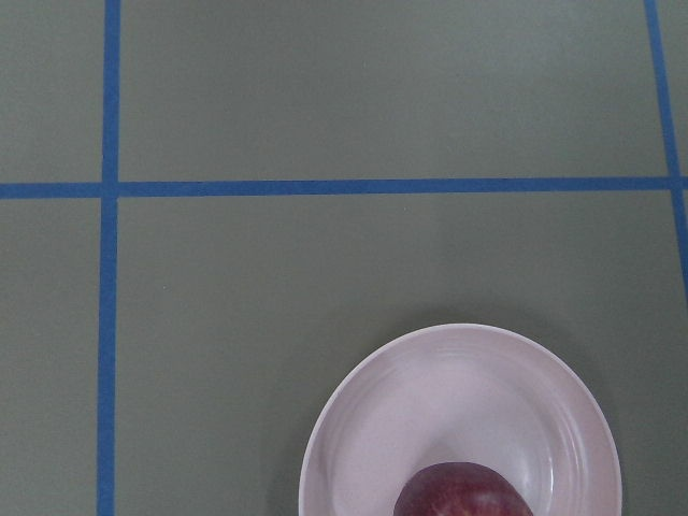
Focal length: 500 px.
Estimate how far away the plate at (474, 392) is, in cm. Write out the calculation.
Actual span ≈ 18.0 cm
Edge pixels: (317, 419), (604, 419)
Span in pixels = 604 - 317 = 287 px
Distance = focal length · actual span / span in pixels = 500 · 18.0 / 287 = 31.4 cm
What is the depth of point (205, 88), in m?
0.337
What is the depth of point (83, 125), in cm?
32.6
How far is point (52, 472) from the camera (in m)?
0.301
